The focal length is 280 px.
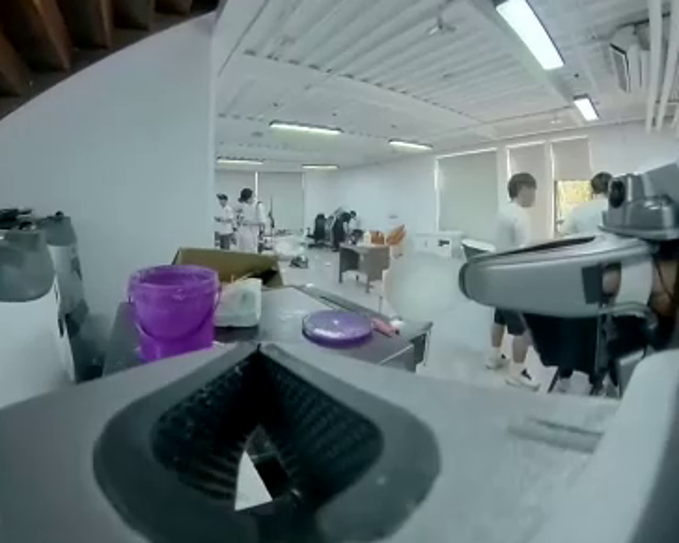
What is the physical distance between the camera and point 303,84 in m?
2.40

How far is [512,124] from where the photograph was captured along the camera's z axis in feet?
13.90

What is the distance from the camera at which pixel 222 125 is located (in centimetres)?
355.7

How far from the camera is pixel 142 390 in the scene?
0.06 metres

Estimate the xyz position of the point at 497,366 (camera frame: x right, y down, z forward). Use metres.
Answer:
(1.409, 0.865, 2.537)

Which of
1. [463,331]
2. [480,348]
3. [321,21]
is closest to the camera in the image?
[321,21]

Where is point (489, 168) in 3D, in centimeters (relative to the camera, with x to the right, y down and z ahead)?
(280.4, -170.8, 491.6)

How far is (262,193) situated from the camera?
4678 millimetres

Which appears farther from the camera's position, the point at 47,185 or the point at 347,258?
the point at 347,258

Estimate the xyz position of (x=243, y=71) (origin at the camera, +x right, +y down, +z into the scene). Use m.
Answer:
(-0.773, -1.769, 1.996)

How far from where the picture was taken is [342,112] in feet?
12.12

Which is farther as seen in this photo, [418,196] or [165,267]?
[418,196]

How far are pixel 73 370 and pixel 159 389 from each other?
0.81 m

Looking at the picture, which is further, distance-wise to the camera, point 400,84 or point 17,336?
point 400,84

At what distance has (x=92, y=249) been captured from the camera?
118.0cm

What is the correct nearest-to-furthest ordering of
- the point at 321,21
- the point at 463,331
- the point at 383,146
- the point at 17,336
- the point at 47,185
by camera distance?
the point at 17,336 < the point at 47,185 < the point at 321,21 < the point at 463,331 < the point at 383,146

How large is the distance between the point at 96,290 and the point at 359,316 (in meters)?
1.50

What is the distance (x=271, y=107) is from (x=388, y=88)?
157.2 cm

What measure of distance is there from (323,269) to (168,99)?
4.03 meters

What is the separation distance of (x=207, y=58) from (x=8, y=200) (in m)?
1.51

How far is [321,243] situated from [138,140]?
4.12 metres

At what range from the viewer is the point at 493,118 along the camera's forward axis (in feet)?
13.63

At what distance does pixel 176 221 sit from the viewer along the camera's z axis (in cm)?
148.9
